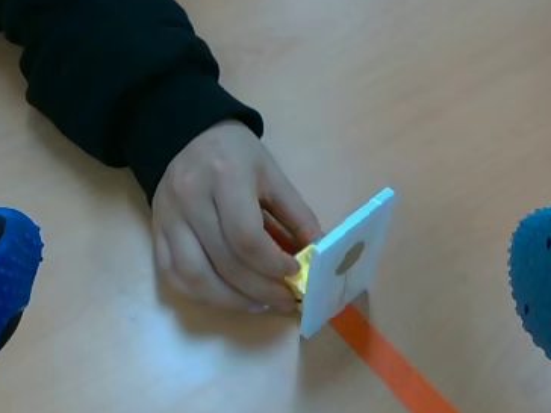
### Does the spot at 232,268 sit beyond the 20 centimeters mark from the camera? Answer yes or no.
Yes.

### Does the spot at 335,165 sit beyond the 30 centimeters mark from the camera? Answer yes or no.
Yes.

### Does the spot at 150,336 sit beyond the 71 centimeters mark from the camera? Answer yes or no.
No.

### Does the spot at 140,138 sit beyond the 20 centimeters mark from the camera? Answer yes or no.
Yes.

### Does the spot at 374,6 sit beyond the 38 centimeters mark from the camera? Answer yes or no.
Yes.

